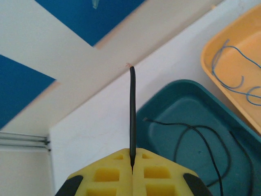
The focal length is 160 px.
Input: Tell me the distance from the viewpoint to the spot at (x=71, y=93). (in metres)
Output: 0.448 m
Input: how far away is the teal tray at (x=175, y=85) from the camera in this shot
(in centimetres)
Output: 30.5 cm
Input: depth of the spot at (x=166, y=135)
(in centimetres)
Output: 34.1 cm
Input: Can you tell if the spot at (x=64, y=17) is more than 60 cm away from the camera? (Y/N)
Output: N
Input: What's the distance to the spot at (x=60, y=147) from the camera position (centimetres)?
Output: 49.5 cm
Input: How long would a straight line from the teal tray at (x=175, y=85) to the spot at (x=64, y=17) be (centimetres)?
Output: 23.7 cm
